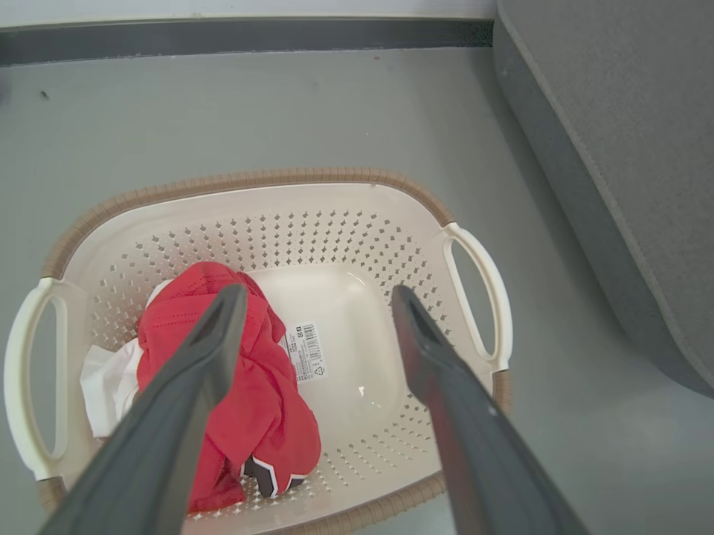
- nearer to lens (the spot at column 73, row 344 / the basket at pixel column 253, row 177): spot at column 73, row 344
- camera range to the spot at column 551, row 324 (centimetres): 47.6
- depth order the spot at column 548, row 98 vs the spot at column 260, row 488 - farther: spot at column 548, row 98
- depth reading for the spot at column 68, row 232 (centimetres): 21.8
- closest between the spot at column 137, row 267 and the spot at column 695, row 39: spot at column 137, row 267
